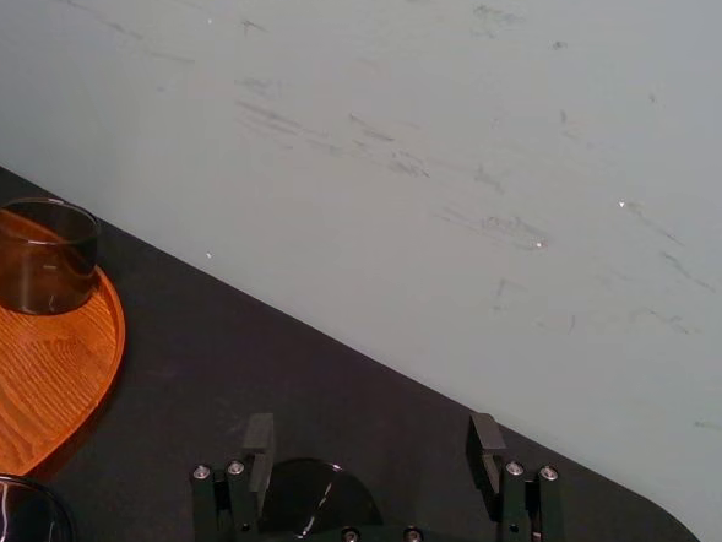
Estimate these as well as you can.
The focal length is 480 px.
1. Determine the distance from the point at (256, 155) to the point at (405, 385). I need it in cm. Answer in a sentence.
In the real scene, the point at (256, 155) and the point at (405, 385) are separated by 23.9 centimeters, point to point.
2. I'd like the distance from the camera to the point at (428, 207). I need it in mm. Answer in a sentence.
In this image, the depth of the point at (428, 207) is roughly 394 millimeters.
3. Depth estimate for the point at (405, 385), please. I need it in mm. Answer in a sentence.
The z-distance from the camera to the point at (405, 385) is 419 millimeters.
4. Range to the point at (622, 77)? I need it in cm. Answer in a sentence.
From where the picture was taken, the point at (622, 77) is about 32.9 centimeters away.
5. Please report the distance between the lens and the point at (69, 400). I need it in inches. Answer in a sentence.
In camera coordinates, the point at (69, 400) has a depth of 11.0 inches.
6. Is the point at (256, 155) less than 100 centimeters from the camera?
Yes
